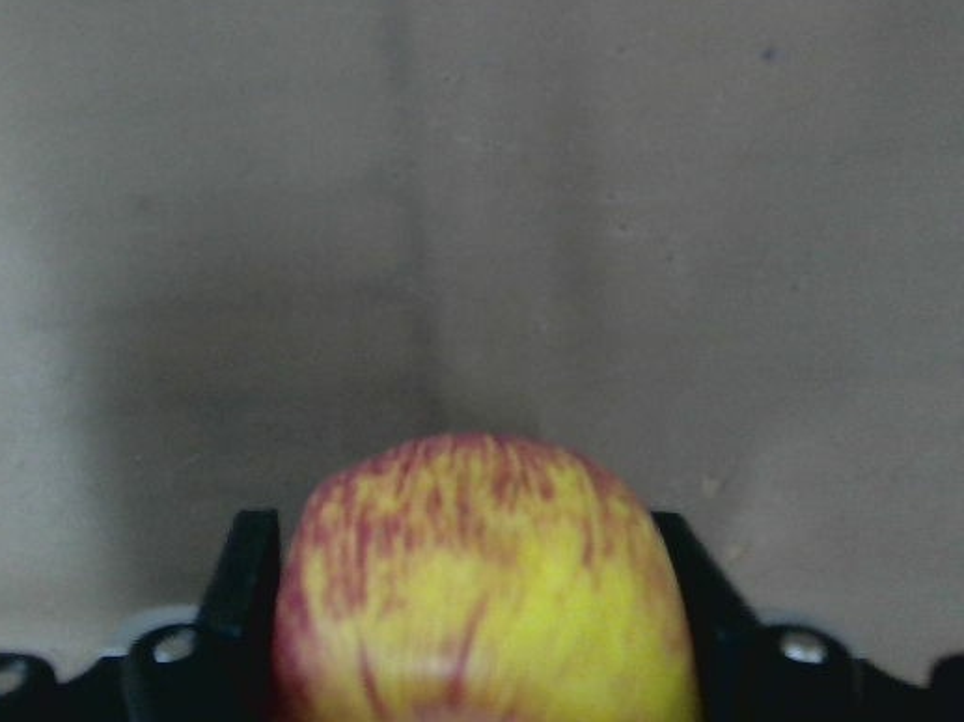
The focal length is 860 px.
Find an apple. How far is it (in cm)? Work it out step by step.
Location: (472, 577)
Opposite edges: (282, 578), (674, 578)
Apparent size = 674 − 282 = 392 px
Physical size ≈ 5.2 cm
Distance from the camera = focal length × physical size ÷ apparent size = 860 × 5.2 ÷ 392 = 11.4 cm
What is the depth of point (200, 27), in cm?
15.3
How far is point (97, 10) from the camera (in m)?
0.155
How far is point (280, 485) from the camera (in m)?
0.167
